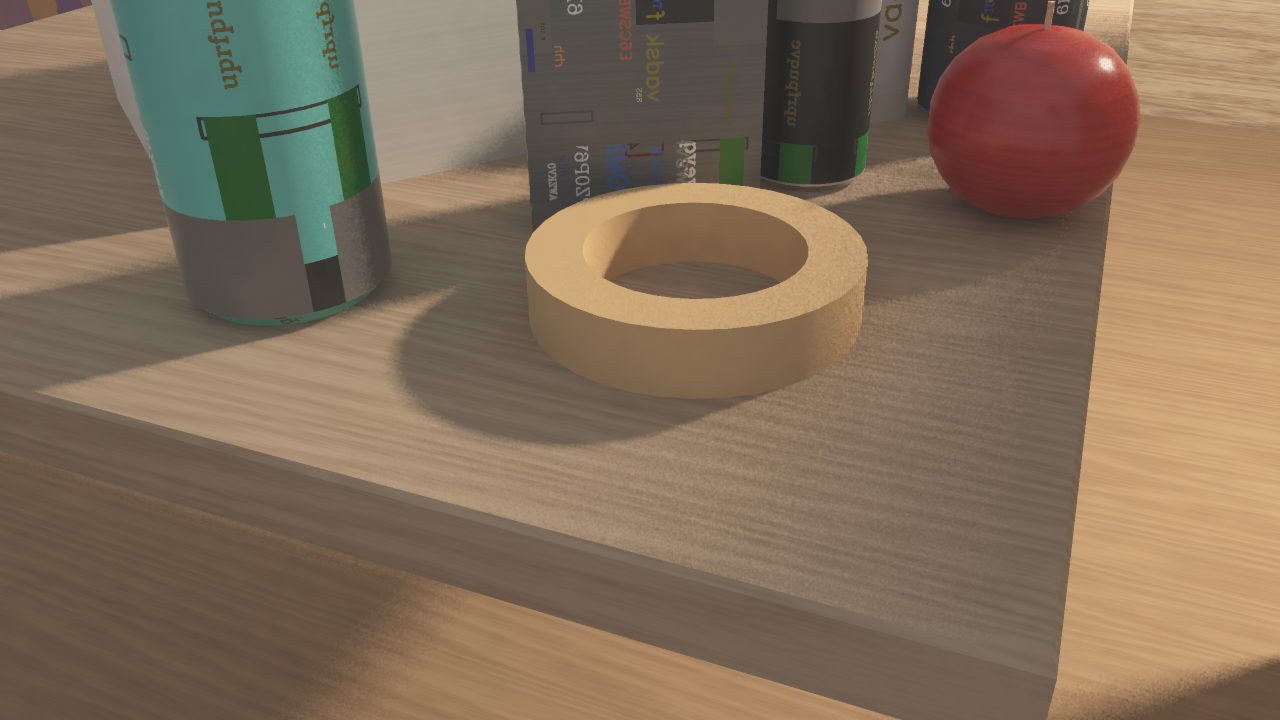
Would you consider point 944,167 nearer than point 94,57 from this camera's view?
Yes

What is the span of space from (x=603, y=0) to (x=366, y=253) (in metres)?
0.12

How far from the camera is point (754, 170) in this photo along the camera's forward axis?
426 mm

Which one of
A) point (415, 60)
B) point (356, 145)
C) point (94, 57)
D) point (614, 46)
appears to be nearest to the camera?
point (356, 145)

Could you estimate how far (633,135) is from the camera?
413mm

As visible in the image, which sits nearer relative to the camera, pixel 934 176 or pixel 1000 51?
pixel 1000 51

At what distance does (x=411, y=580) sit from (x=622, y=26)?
957mm

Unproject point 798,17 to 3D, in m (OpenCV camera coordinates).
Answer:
(0.063, -0.135, 0.426)

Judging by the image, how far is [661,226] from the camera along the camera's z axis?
40.0 cm

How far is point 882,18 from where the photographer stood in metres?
0.52

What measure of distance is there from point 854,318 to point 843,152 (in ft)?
0.43

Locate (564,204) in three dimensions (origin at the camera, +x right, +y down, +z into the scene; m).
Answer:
(-0.030, -0.061, 0.424)

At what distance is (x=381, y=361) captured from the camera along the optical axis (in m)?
0.35

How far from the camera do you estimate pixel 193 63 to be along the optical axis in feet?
1.04

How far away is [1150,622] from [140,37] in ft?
3.80

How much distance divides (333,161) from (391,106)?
128 millimetres

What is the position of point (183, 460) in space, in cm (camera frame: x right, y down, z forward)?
(-13.5, 3.0, 32.0)

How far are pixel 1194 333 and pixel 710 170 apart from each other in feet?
5.00

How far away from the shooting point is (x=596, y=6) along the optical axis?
38.7 cm

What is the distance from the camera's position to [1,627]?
1180mm

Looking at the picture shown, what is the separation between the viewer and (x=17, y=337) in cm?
36.6

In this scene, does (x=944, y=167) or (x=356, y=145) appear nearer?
(x=356, y=145)

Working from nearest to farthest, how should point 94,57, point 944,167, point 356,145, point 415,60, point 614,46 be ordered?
point 356,145
point 614,46
point 944,167
point 415,60
point 94,57
